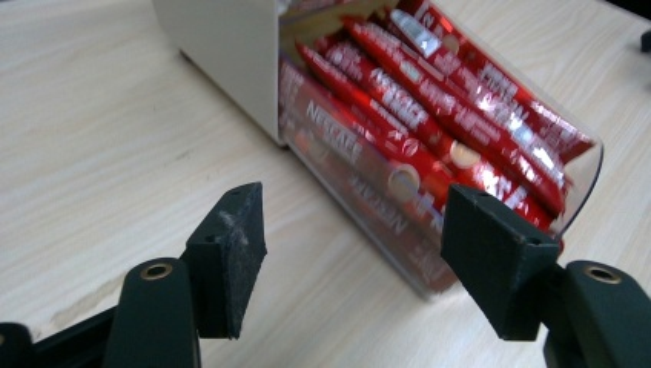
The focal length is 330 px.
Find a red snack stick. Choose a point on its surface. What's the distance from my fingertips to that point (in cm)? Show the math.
Where the fingertips would meet: at (354, 206), depth ≈ 11.4 cm
Red snack stick: at (462, 118), depth ≈ 16.1 cm
Ahead = object depth − fingertip depth = 16.1 − 11.4 = 4.7 cm
Right of the fingertips ≈ 5.7 cm
Down from the fingertips ≈ -3.9 cm
Total distance = √(ahead² + right² + down²) = √(4.7² + 5.7² + (-3.9)²) = 8.4 cm
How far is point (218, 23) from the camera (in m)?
0.189
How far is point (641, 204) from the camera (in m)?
0.243
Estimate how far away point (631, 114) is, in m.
0.310
